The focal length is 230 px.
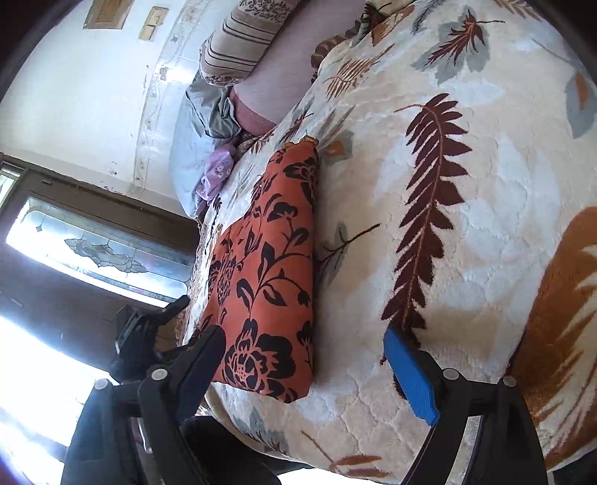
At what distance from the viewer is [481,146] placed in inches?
4.02

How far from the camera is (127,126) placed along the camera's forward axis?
2.498ft

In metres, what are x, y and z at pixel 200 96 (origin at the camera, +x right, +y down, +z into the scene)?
(-0.379, -0.614, 0.627)

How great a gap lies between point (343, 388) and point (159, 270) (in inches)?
50.81

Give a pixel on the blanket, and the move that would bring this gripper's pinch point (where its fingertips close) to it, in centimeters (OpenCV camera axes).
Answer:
(466, 209), offset (9.4, -6.7, -2.4)

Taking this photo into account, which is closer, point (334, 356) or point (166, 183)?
point (334, 356)

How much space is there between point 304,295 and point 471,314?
11.5 centimetres

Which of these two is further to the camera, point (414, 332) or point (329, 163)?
point (329, 163)

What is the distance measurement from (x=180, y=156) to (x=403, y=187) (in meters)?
1.010

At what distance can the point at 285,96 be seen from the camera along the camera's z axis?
515mm

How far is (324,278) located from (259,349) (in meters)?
0.082

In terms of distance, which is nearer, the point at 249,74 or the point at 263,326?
the point at 263,326

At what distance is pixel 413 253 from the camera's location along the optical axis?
5.14 inches

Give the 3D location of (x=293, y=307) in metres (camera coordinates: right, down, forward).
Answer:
(-0.006, 0.031, 0.160)

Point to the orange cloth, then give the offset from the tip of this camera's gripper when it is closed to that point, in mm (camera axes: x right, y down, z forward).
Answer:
(267, 276), offset (-28, -26, 45)

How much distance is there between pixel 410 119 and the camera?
0.165m

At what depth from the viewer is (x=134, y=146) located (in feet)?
2.901

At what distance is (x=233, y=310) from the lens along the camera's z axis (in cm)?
20.8

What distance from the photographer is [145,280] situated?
3.434 ft
